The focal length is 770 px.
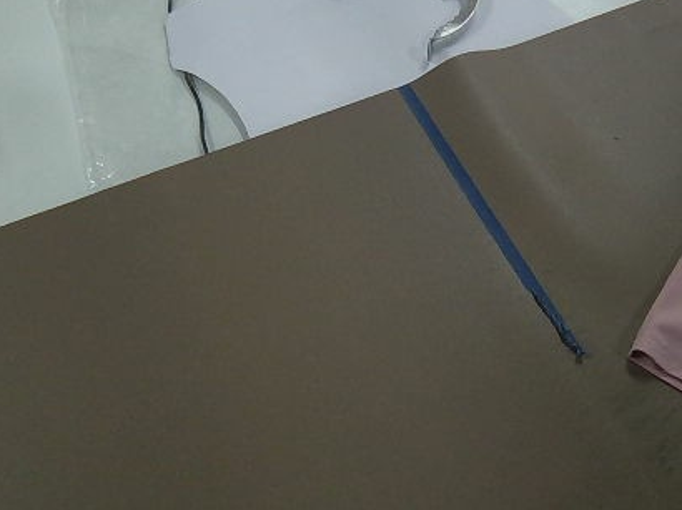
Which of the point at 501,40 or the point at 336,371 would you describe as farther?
the point at 501,40

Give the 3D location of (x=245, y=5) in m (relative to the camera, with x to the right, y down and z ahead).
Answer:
(-0.095, -0.251, 0.790)

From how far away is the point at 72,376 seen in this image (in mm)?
488

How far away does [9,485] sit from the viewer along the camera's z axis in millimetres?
457

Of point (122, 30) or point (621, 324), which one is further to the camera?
point (122, 30)

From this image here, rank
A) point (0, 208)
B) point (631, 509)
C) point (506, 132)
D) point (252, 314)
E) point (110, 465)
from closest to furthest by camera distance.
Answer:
1. point (631, 509)
2. point (110, 465)
3. point (252, 314)
4. point (506, 132)
5. point (0, 208)

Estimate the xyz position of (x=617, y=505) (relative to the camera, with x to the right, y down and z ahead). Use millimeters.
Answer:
(156, 142, 426)

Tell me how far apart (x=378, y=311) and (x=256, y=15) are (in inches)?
16.17

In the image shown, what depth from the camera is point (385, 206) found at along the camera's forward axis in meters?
0.54

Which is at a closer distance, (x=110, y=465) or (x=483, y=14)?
(x=110, y=465)

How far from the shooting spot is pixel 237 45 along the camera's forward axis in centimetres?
76.2

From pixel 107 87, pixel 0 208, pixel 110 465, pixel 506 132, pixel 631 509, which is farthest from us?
pixel 107 87

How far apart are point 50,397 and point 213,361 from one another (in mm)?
97

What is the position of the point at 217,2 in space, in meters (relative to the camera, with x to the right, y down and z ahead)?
(-0.124, -0.255, 0.795)

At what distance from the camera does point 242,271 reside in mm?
518

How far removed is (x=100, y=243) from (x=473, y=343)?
0.841ft

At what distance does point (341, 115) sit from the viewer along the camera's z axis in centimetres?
58.0

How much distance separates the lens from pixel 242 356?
0.49m

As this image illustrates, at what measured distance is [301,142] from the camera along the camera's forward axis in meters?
0.57

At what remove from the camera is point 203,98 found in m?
0.73

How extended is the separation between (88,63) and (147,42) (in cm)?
5.8

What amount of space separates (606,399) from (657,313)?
0.07m

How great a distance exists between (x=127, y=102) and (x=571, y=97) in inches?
15.86
